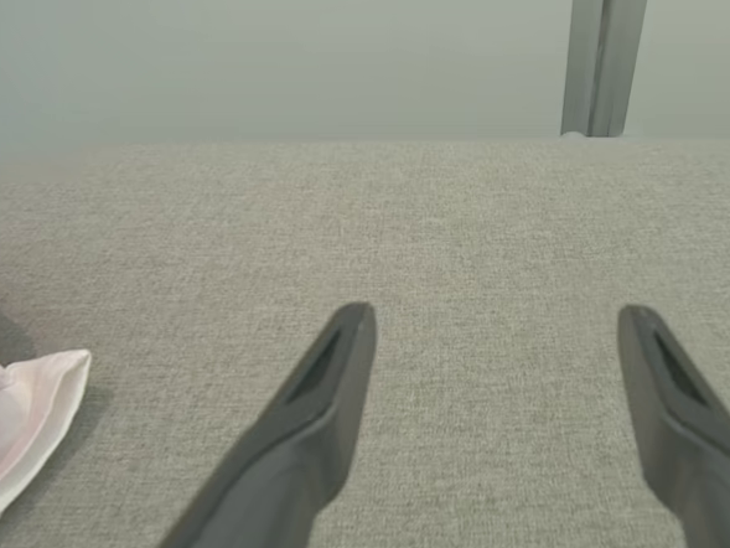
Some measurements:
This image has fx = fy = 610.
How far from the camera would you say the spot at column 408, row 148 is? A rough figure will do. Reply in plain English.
The depth is 0.37 meters.
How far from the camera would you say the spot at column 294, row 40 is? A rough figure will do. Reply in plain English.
The depth is 0.63 meters.
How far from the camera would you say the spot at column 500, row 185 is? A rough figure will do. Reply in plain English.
The depth is 0.32 meters.
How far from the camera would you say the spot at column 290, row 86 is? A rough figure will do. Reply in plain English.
The depth is 0.65 meters.
